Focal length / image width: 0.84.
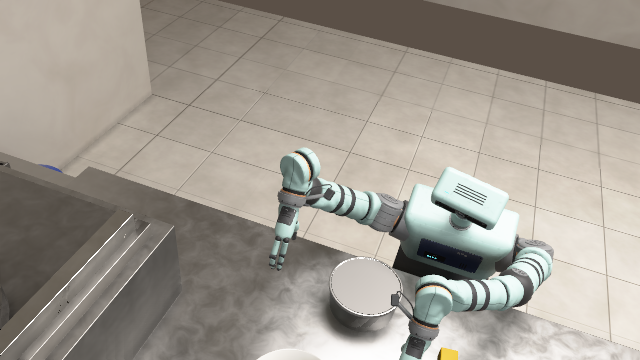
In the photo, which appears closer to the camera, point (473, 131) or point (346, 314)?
point (346, 314)

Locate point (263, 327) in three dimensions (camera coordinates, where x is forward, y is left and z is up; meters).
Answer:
(1.448, 0.152, -0.396)

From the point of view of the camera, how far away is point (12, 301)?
1.095 meters

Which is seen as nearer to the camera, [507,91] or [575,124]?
[575,124]

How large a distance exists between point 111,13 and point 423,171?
2135 millimetres

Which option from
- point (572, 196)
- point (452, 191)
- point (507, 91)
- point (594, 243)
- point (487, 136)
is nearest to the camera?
point (452, 191)

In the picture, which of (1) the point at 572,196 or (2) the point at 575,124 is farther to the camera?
(2) the point at 575,124

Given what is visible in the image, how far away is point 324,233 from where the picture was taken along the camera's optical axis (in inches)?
117.17

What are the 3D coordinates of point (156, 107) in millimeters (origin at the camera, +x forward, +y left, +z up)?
(3747, 1135, 503)

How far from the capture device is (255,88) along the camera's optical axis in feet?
13.284

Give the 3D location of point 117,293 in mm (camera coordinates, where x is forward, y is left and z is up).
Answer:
(1180, 443, -248)

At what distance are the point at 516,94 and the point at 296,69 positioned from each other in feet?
5.826

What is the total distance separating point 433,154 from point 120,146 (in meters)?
2.028

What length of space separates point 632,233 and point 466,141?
3.820ft

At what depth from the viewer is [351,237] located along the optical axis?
9.748 ft

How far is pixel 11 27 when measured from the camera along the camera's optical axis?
2.556 metres

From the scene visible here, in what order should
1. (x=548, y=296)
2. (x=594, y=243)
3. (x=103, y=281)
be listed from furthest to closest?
(x=594, y=243) > (x=548, y=296) > (x=103, y=281)

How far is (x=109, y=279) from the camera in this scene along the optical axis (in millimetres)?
1187

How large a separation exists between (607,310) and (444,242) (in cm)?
164.5

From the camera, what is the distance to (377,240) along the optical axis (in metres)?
2.971

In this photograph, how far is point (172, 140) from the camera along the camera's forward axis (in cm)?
348.3

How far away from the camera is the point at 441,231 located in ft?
5.253

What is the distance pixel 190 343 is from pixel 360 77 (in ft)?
10.634
